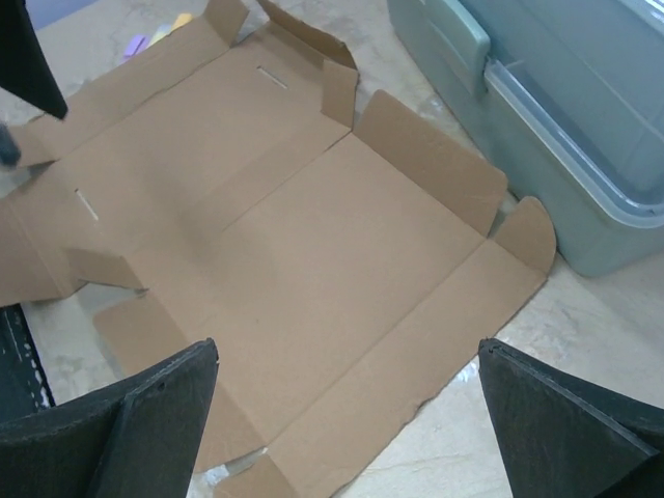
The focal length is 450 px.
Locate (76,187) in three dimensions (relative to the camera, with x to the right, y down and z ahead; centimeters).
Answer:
(-28.4, -6.8, 51.2)

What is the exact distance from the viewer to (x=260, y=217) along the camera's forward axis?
447 millimetres

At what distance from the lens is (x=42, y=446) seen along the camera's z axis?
0.065 meters

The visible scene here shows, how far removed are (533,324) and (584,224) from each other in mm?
89

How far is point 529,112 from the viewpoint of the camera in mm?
317

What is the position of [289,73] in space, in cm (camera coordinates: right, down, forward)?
(-5.0, -21.2, 54.9)

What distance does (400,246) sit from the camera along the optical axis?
405mm

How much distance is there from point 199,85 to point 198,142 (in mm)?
98

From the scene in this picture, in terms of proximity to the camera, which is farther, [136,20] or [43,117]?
[136,20]

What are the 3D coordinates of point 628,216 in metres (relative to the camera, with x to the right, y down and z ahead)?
(0.181, -0.020, 0.265)

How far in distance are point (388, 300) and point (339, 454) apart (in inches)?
5.01

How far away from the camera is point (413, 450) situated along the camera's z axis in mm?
319

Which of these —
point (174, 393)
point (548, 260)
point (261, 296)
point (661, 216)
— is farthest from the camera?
point (261, 296)

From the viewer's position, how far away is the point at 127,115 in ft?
1.835

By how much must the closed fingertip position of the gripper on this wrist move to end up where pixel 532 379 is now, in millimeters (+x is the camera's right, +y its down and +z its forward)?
(41, 2, -46)

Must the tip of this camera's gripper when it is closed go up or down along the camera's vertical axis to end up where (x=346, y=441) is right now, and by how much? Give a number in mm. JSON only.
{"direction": "down", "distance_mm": 114}

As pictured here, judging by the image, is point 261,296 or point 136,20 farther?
point 136,20

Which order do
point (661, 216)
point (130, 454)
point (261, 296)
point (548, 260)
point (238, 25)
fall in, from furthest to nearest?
point (238, 25), point (261, 296), point (548, 260), point (661, 216), point (130, 454)

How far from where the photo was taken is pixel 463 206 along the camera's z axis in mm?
405

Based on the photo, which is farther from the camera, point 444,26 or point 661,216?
point 444,26

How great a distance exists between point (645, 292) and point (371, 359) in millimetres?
226

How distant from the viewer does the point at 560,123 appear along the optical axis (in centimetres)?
30.1

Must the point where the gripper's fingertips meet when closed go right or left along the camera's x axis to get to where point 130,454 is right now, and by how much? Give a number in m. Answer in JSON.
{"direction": "left", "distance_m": 0.045}

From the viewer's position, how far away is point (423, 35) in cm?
46.0

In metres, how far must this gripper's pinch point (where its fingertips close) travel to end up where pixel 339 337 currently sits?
0.228

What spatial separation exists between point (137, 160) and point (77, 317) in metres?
0.189

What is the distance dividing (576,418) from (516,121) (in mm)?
301
